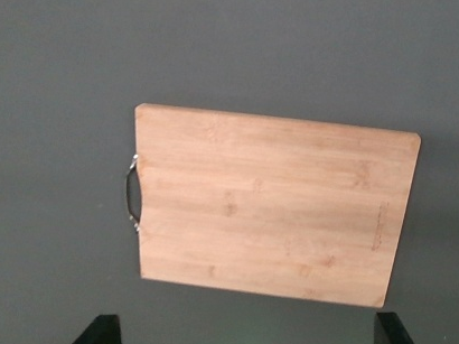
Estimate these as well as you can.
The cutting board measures 325mm across.
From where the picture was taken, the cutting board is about 535mm away.
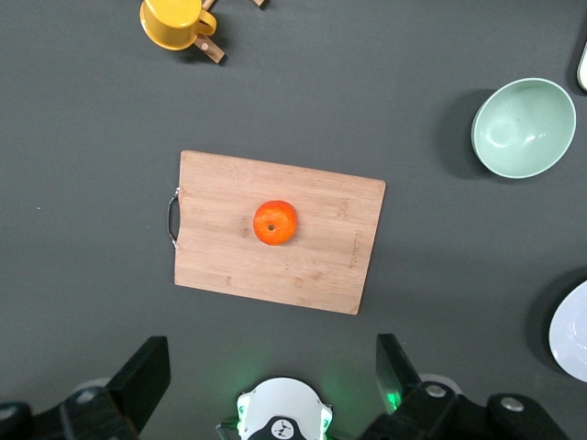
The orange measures 65mm across.
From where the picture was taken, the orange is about 530mm away.
